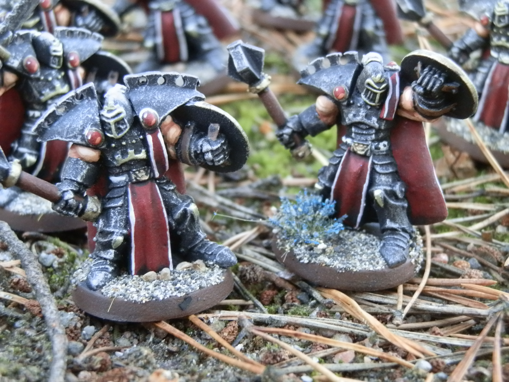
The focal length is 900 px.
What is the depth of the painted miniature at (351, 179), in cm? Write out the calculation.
Edge pixels: (228, 72), (465, 72)
Actual span ≈ 3.9 cm
Span in pixels = 465 - 228 = 237 px
Depth = focal length * actual span / span in pixels = 900 * 3.9 / 237 = 14.8 cm
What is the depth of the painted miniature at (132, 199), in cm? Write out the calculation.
Edge pixels: (143, 72), (143, 321)
Actual span ≈ 3.9 cm
Span in pixels = 321 - 72 = 249 px
Depth = focal length * actual span / span in pixels = 900 * 3.9 / 249 = 14.1 cm
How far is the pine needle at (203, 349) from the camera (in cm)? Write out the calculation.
Edge pixels: (154, 324), (262, 372)
Actual span ≈ 1.7 cm
Span in pixels = sqrt((262 - 154)^2 + (372 - 324)^2) = 118 px
Depth = focal length * actual span / span in pixels = 900 * 1.7 / 118 = 13.0 cm
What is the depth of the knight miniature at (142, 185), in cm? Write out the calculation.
Edge pixels: (140, 74), (140, 274)
Actual span ≈ 3.1 cm
Span in pixels = 274 - 74 = 200 px
Depth = focal length * actual span / span in pixels = 900 * 3.1 / 200 = 13.9 cm
